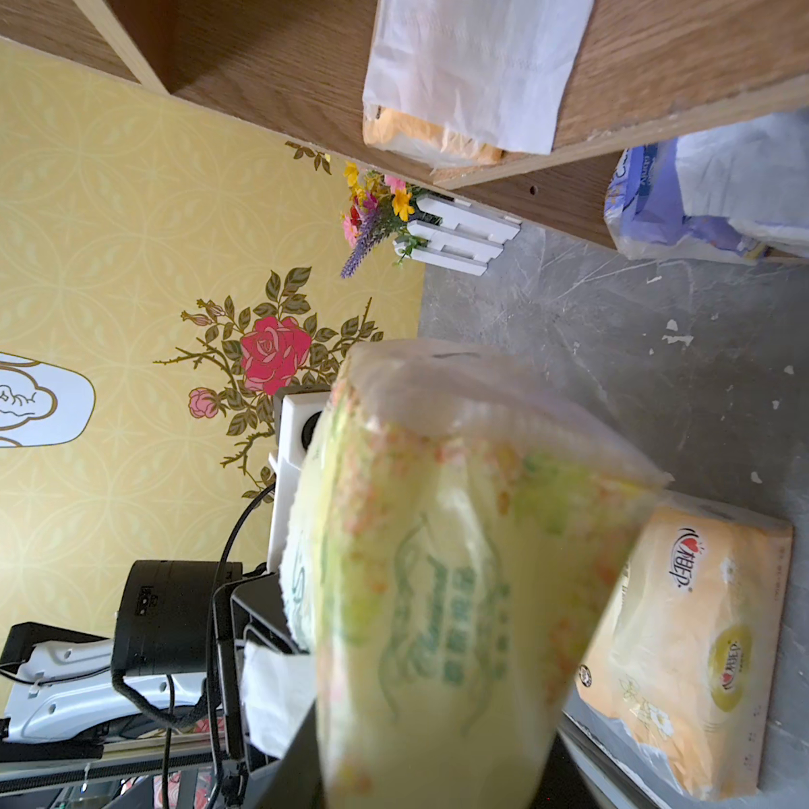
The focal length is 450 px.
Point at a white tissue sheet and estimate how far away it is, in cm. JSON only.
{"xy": [470, 63], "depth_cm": 17.0}
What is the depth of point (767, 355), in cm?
25.0
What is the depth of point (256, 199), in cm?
75.7
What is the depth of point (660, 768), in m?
0.27
